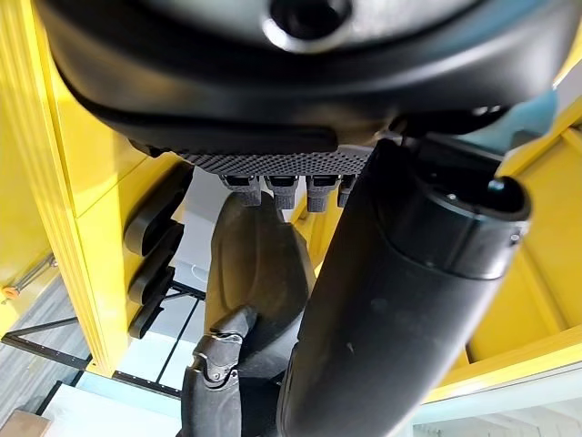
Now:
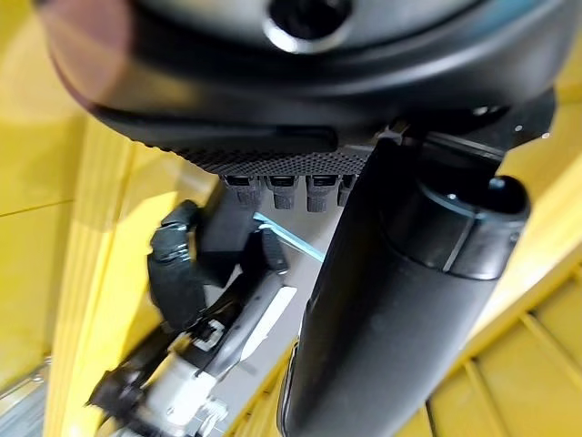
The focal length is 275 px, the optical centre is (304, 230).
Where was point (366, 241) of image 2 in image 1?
on the gripper
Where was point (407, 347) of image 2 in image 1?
moved
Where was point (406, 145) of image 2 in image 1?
on the gripper
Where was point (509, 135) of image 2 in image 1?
on the gripper
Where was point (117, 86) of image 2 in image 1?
on the gripper
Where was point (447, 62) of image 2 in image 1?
on the gripper
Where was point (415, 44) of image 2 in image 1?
on the gripper
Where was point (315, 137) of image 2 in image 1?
on the gripper
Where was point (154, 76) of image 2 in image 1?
on the gripper
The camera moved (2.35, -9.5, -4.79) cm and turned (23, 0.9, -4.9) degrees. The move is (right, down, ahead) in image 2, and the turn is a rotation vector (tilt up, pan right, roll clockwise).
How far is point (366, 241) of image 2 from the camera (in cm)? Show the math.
Same point in image 1: it moves with the camera, so can't triangulate
Estimated depth ~ 6.0 cm
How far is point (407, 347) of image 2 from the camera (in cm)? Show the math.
Same point in image 1: it moved, so can't triangulate
Estimated depth ~ 6.6 cm
